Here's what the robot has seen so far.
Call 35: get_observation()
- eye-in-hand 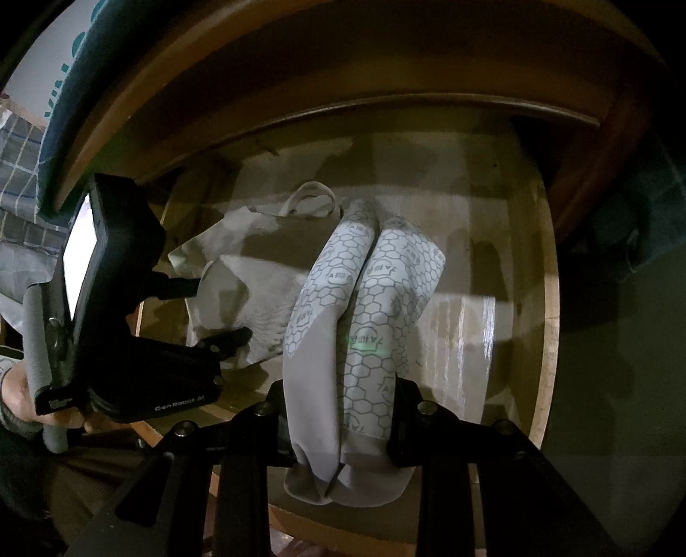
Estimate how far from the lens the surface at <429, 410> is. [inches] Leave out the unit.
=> 3.1
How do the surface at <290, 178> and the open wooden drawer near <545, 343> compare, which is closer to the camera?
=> open wooden drawer near <545, 343>
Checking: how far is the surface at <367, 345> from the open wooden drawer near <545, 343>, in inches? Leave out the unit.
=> 4.0
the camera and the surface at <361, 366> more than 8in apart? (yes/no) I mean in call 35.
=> No
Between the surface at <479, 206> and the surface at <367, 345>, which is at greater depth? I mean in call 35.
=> surface at <479, 206>
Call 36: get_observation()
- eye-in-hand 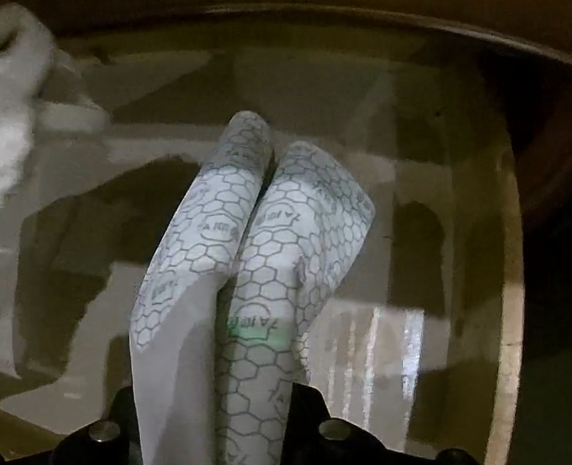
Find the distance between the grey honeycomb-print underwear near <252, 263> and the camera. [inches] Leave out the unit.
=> 3.9
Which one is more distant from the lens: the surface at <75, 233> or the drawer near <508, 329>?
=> surface at <75, 233>
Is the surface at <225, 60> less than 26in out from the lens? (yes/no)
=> Yes
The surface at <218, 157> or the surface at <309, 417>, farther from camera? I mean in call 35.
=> surface at <218, 157>
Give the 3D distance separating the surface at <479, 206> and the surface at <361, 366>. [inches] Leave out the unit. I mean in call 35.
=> 7.4
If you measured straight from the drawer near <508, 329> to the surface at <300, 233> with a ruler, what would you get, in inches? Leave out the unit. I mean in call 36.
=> 3.8
